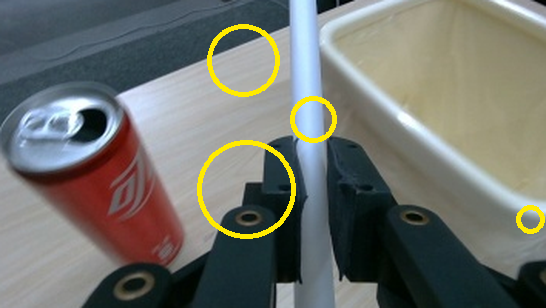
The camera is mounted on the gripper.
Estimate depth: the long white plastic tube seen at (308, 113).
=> Around 11.0 cm.
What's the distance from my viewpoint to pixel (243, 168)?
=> About 32.1 cm.
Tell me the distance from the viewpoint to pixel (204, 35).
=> Pixel (204, 35) sits about 152.1 cm away.
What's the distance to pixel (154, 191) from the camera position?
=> Around 20.8 cm.
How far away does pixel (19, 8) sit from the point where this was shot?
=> That's 163.2 cm.
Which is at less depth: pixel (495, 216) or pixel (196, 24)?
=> The closer one is pixel (495, 216).
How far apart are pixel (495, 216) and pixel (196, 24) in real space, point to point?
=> Estimated: 164.2 cm.
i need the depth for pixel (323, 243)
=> It's about 9.0 cm away.
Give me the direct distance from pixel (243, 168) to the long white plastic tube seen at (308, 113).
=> About 21.7 cm apart.
